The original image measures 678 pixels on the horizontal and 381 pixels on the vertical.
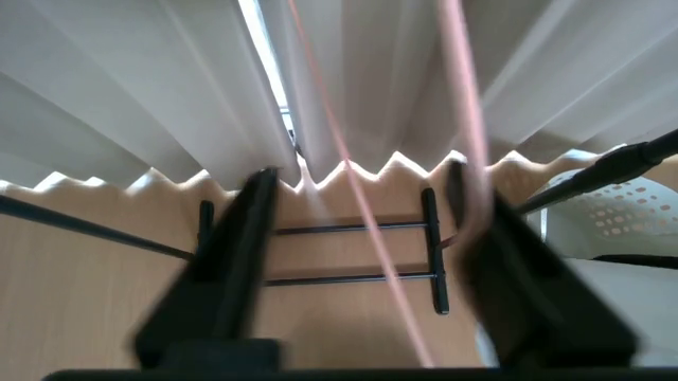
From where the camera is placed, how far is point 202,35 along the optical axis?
557 mm

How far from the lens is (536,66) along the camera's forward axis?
0.69 meters

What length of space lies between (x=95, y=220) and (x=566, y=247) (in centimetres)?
149.9

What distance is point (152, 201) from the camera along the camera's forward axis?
1.20 m

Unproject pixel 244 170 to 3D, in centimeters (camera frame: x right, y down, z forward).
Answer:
(-28.8, -6.0, 111.0)

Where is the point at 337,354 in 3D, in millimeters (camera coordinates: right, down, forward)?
(8, 491, 1030)

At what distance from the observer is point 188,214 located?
1.17 meters

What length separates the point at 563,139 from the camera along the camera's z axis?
3.386 feet

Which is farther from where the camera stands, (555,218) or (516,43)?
(555,218)

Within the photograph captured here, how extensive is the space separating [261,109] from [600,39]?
66.1cm

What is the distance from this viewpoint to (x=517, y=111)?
0.85m

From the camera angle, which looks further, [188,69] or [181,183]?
[181,183]

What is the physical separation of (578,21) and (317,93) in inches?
18.73

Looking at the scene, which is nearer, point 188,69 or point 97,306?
point 188,69

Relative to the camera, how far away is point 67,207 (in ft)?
3.88

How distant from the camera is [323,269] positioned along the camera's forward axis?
1.12 m

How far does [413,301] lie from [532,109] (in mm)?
637

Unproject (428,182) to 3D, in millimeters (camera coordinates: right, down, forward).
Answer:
(325, -24, 1203)

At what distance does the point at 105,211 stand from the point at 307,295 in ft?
2.46

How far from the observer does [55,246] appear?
113.4cm

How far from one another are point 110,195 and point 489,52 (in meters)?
1.24
